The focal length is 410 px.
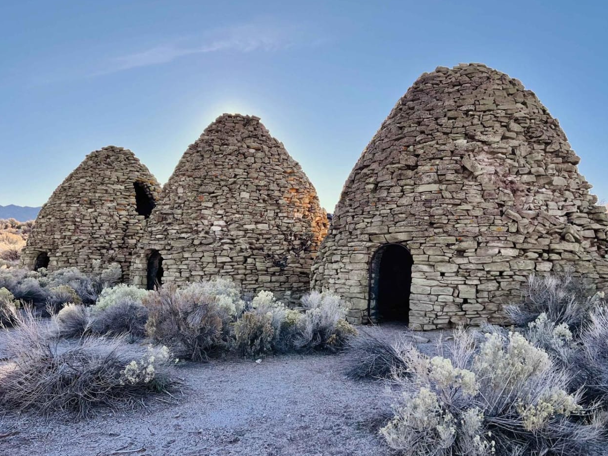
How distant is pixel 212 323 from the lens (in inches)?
233

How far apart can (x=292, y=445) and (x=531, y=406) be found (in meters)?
1.76

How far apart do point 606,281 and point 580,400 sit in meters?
5.31

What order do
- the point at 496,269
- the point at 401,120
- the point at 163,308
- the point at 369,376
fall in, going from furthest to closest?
the point at 401,120
the point at 496,269
the point at 163,308
the point at 369,376

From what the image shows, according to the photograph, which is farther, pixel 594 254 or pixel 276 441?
pixel 594 254

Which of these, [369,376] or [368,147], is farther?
[368,147]

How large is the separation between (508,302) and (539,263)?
93 cm

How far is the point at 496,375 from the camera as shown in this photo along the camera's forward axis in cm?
314

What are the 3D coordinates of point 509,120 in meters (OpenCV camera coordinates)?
(4.04, -2.10, 8.25)

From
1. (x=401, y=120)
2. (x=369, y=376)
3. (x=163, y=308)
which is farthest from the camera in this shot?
(x=401, y=120)

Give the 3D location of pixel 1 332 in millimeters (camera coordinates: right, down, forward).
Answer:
(-4944, 1707, 6538)

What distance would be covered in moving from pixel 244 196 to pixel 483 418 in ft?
29.5

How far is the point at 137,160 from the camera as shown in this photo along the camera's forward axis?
14870 millimetres

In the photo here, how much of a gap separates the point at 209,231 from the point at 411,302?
5.64 metres

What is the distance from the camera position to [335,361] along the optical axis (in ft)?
18.8

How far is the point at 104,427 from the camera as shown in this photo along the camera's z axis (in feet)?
11.3

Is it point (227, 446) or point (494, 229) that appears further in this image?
point (494, 229)

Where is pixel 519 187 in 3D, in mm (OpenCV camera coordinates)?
(4033, -757, 7797)

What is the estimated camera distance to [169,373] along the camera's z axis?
176 inches

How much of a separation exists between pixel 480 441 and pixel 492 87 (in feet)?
24.9

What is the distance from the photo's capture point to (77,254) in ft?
43.8

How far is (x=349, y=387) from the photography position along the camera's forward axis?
4.57 metres

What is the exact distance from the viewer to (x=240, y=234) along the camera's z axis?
1081 cm
